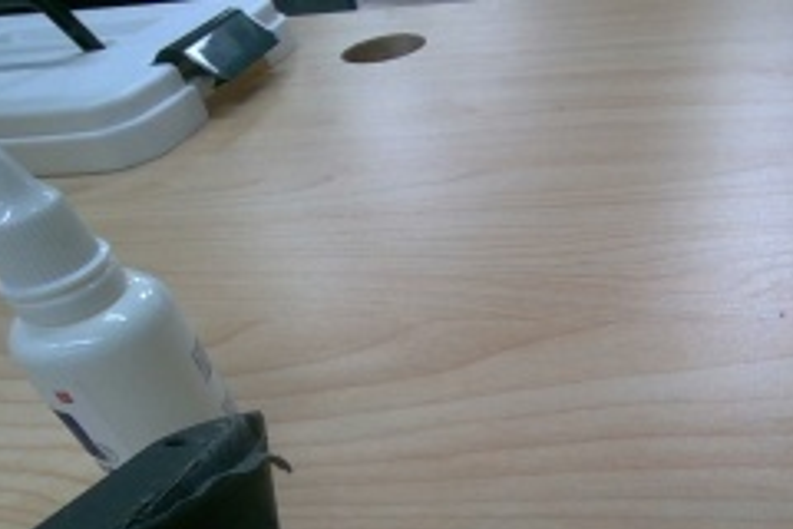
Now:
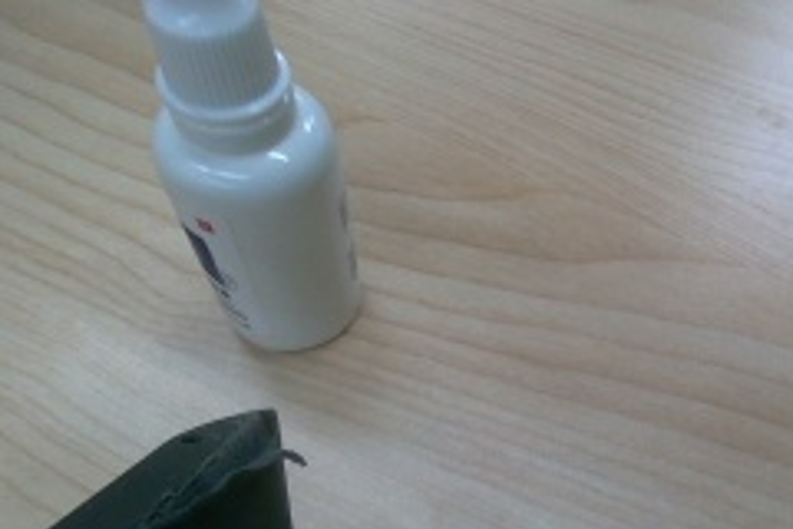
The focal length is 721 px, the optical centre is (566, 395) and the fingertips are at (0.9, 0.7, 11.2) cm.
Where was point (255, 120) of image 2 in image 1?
[80, 286]
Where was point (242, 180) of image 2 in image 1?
[86, 344]
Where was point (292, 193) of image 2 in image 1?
[134, 344]
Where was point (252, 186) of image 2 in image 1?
[96, 346]
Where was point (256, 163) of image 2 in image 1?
[94, 325]
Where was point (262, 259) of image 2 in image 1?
[127, 417]
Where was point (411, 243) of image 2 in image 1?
[301, 400]
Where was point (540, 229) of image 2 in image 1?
[419, 354]
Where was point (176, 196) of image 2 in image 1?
[32, 376]
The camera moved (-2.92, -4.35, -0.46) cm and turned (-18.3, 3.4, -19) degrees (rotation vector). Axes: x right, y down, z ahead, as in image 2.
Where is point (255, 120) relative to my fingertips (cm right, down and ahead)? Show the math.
In image 1: (80, 286)
Lens distortion: small
With the camera's turn undone = (80, 286) rotated by (18.3, -3.4, 19) degrees = (51, -181)
Parallax in y = -181 − 120 = -301 px
Pixels from centre = -181 − 395 = -576 px
Depth = (focal length × move down − pixels from centre × move ahead) / parallax = (721 × (-4.35) − (-576) × (-0.46)) / (-301) = (-3136.35 − 264.96) / (-301) = -3401.31 / (-301) = 11.3 cm
Right of the camera = (x − centre x) × depth / focal length = (255 − 566) × 11.3 / 721 = -4.9 cm
Down from the camera = (y − centre y) × depth / focal length = (120 − 395) × 11.3 / 721 = -4.3 cm
From the fingertips = (right, down, depth) − fingertips = (-4.9, -4.3, 11.3) − (0.9, 0.7, 11.2) = (-5.8, -5.0, 0.1) cm
Between the fingers? no
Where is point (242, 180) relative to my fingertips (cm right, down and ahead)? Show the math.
In image 1: (86, 344)
Lens distortion: small
With the camera's turn undone = (86, 344) rotated by (18.3, -3.4, 19) degrees = (51, -101)
Parallax in y = -101 − 180 = -281 px
Pixels from centre = -101 − 395 = -496 px
Depth = (focal length × move down − pixels from centre × move ahead) / parallax = (721 × (-4.35) − (-496) × (-0.46)) / (-281) = (-3136.35 − 228.16) / (-281) = -3364.51 / (-281) = 12.0 cm
Right of the camera = (x − centre x) × depth / focal length = (242 − 566) × 12.0 / 721 = -5.4 cm
Down from the camera = (y − centre y) × depth / focal length = (180 − 395) × 12.0 / 721 = -3.6 cm
From the fingertips = (right, down, depth) − fingertips = (-5.4, -3.6, 12.0) − (0.9, 0.7, 11.2) = (-6.3, -4.3, 0.8) cm
Between the fingers? no
